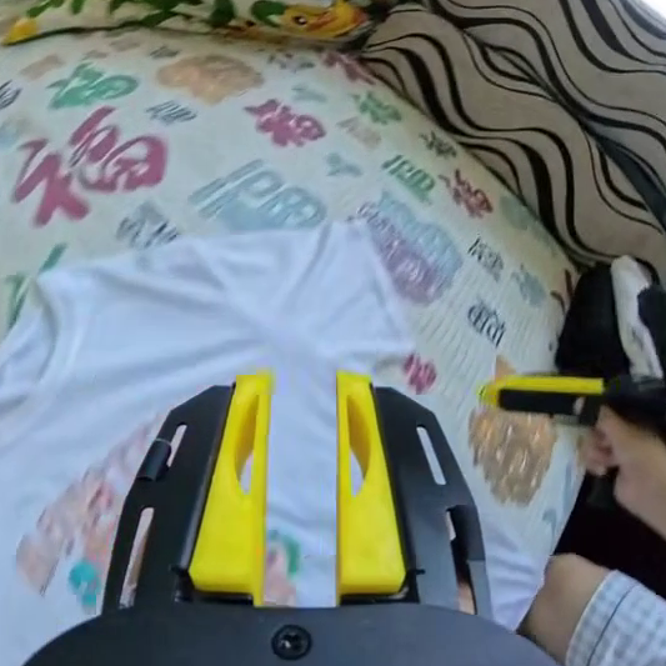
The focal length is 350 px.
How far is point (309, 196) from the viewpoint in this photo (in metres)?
0.458

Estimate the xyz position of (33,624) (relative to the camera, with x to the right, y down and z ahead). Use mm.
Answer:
(-270, 261, 168)

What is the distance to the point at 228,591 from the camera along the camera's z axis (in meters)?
0.054

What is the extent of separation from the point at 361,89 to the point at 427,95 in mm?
143

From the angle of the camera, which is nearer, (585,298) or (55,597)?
(55,597)

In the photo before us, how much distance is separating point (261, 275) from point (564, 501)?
1.772 feet

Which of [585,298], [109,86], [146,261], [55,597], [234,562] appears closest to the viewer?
[234,562]

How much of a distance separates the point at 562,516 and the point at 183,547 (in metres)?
0.578

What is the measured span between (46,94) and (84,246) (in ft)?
1.202

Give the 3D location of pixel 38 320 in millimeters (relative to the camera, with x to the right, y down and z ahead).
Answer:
(-293, -20, 274)

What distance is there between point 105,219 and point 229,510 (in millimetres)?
398

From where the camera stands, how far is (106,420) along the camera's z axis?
270 mm

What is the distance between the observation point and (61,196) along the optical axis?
33.0 centimetres

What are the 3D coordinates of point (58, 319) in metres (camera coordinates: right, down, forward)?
(-0.272, -0.020, 0.283)

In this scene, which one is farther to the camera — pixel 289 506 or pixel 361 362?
pixel 361 362

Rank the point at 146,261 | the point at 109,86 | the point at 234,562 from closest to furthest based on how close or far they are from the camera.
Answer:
the point at 234,562 → the point at 146,261 → the point at 109,86

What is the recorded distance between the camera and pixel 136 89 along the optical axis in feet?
1.445

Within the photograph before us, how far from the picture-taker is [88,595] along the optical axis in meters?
0.204

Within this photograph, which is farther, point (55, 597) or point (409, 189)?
point (409, 189)

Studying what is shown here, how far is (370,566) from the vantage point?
59 millimetres

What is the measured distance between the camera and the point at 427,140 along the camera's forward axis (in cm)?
64.7

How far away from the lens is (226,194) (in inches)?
16.16

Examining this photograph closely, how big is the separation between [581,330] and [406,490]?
55.2 cm
